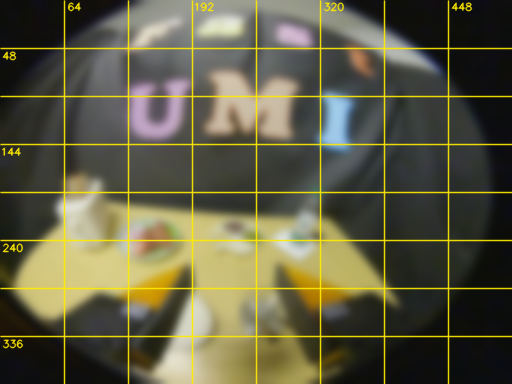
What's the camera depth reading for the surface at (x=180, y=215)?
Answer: 64.6 centimetres
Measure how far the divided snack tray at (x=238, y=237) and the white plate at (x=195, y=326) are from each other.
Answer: 36.5 centimetres
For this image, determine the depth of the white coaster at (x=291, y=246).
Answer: 54.7 centimetres
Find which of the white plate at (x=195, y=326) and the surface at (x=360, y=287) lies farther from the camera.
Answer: the surface at (x=360, y=287)
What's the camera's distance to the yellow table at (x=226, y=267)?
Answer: 42.5 centimetres
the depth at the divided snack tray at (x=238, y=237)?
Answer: 56.1 centimetres
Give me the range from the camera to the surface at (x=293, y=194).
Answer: 79.9 centimetres
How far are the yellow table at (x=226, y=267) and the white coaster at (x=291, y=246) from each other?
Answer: 23.3 centimetres
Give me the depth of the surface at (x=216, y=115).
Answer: 62.0 centimetres
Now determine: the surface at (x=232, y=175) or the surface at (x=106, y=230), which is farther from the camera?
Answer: the surface at (x=232, y=175)
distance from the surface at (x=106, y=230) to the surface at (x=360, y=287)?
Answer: 79.1 centimetres
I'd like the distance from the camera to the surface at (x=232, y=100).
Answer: 59.8 centimetres
